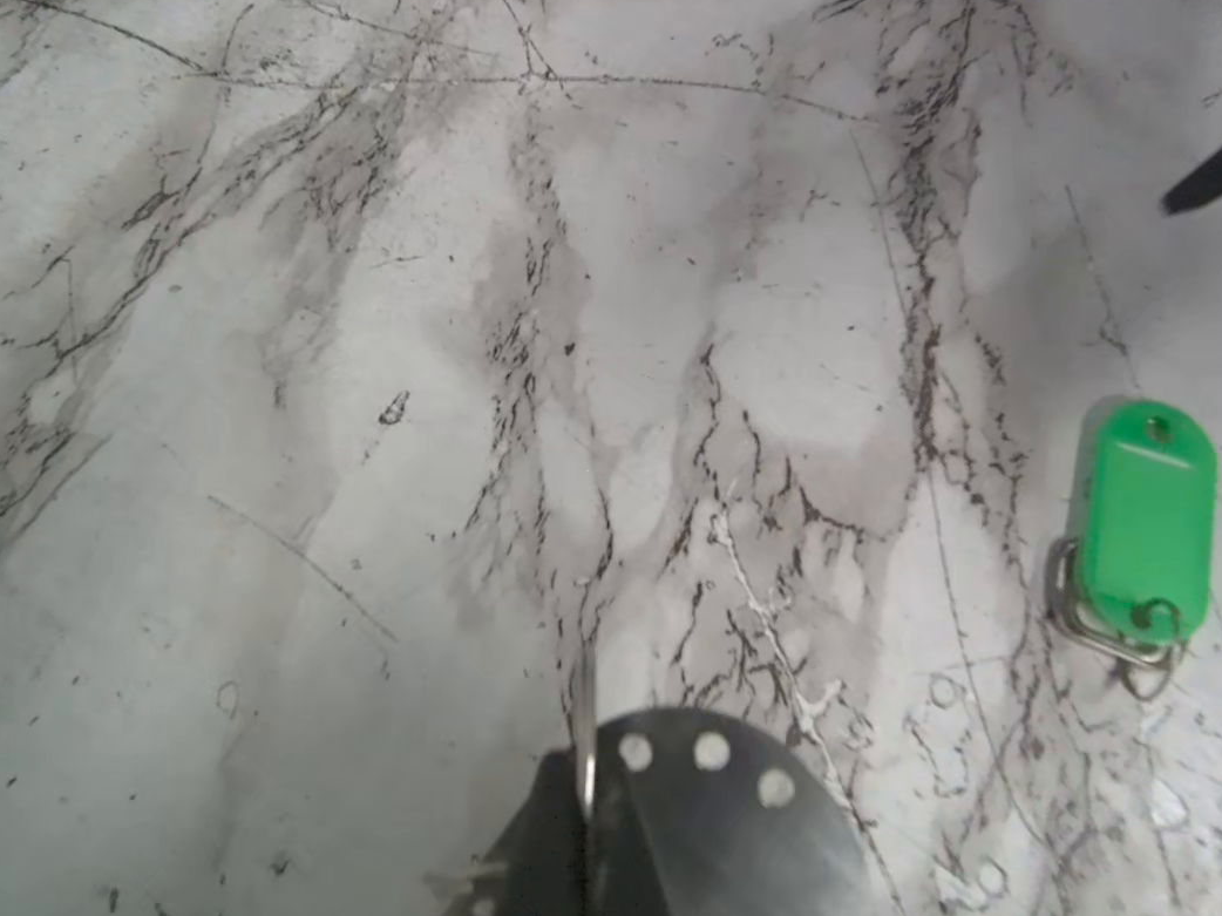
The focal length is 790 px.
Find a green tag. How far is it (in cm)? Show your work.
Pixel: (1147, 538)
Edge pixels: (1140, 642), (1154, 402)
Span in pixels = sqrt((1154 - 1140)^2 + (642 - 402)^2) = 240 px
Physical span: about 4.7 cm
Distance from the camera = focal length * physical span / span in pixels = 790 * 4.7 / 240 = 15.5 cm
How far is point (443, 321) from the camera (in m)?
0.192
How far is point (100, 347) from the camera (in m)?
0.194
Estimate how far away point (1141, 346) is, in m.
0.180
